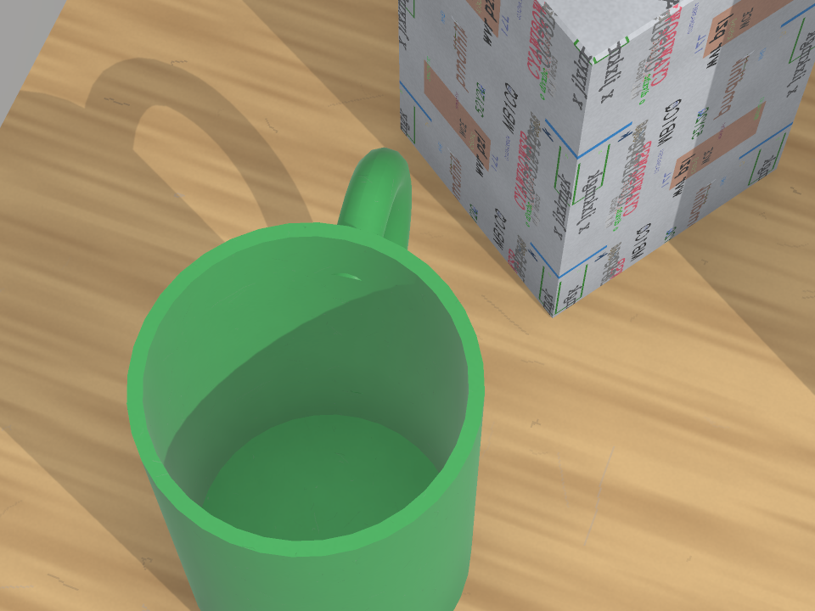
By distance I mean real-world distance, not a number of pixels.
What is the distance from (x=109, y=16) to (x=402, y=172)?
0.142 m

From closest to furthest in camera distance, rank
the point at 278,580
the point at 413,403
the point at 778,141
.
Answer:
the point at 278,580
the point at 413,403
the point at 778,141

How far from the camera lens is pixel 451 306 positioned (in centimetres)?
38.4

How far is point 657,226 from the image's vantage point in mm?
487

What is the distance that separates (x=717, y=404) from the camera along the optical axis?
48.6cm

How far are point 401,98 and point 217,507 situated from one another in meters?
0.111

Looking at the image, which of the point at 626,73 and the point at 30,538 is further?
the point at 30,538

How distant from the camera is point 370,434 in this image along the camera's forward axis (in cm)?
47.9

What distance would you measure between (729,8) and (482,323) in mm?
121

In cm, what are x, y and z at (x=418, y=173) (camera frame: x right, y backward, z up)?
(0.3, -51.1, 3.3)

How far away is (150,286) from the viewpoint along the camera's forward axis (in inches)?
19.65

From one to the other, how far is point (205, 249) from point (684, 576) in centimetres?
14.2

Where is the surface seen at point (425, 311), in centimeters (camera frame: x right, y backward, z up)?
(0.4, -39.8, -0.1)

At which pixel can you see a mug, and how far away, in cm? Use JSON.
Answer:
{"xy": [315, 413], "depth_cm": 48.0}

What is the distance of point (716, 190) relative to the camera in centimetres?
49.3

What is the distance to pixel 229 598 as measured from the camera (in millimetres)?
409

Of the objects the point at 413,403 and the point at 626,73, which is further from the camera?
the point at 413,403

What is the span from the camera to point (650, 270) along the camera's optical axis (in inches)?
19.69
